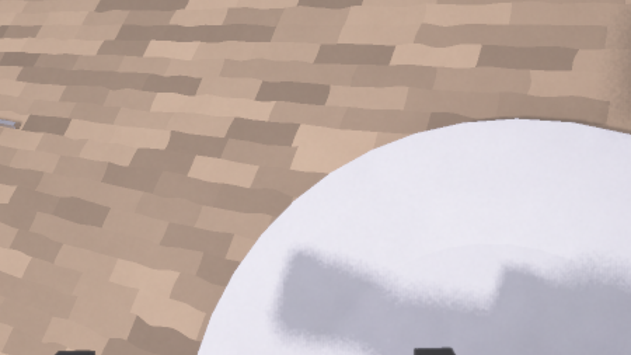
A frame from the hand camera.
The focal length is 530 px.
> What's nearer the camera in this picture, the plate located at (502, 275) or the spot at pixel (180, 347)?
the plate located at (502, 275)
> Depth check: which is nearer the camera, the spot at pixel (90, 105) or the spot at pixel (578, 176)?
the spot at pixel (578, 176)
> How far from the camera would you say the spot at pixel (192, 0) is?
~37.7 cm
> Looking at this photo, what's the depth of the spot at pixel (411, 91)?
~27.6 cm
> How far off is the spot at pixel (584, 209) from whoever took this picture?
~21.0 cm
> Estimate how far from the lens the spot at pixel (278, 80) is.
~31.4 cm
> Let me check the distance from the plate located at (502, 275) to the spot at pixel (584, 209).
~4.1 cm
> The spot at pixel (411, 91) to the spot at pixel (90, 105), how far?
~22.6 cm
